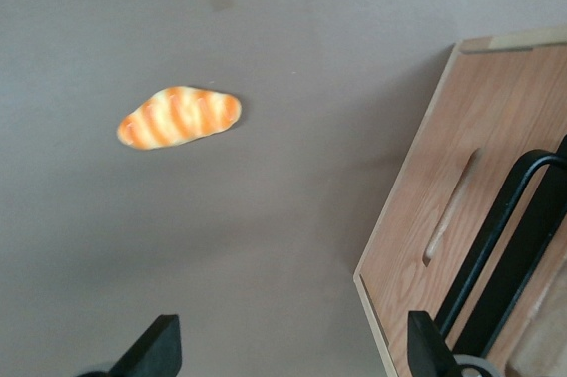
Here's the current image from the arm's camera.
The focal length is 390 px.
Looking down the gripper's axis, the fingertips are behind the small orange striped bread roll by 27.2 cm.
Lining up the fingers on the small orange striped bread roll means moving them 13.9 cm to the left and 7.3 cm up.
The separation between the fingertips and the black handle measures 14.4 cm.
